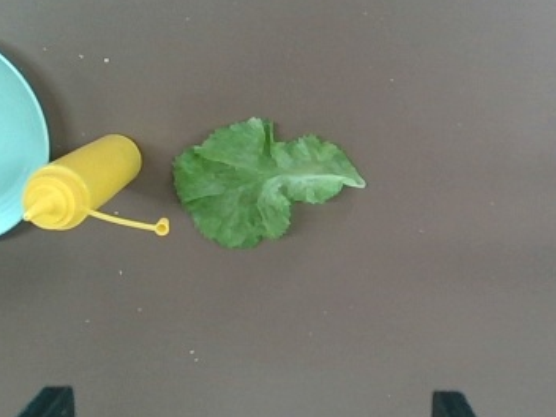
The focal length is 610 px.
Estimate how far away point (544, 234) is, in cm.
57.5
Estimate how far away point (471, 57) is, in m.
0.534
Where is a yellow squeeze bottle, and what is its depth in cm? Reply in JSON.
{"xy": [65, 191], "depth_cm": 41.6}
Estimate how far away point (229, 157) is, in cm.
54.5
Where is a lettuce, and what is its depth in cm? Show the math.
Pixel: (240, 180)
Edges: (192, 217), (322, 139)
Apparent span = sqrt((322 - 192)**2 + (217 - 139)**2) = 152 px
Physical span ~ 14.0 cm
Depth = focal length * physical span / apparent span = 610 * 14.0 / 152 = 56.2 cm
